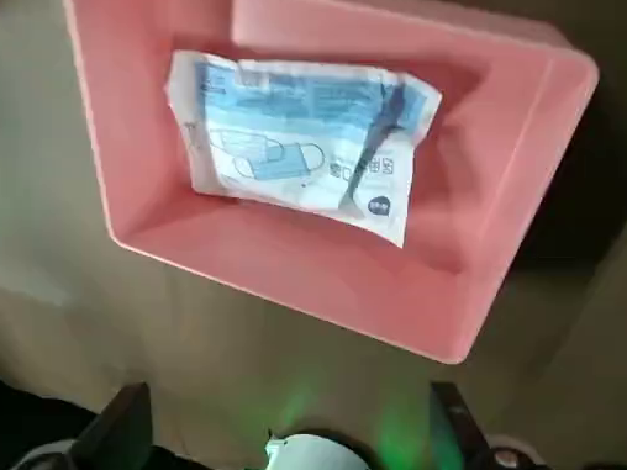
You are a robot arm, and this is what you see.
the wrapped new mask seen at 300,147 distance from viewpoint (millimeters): 398
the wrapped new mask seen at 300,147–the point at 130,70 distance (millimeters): 150
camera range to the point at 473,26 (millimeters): 249
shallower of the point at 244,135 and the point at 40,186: point at 244,135
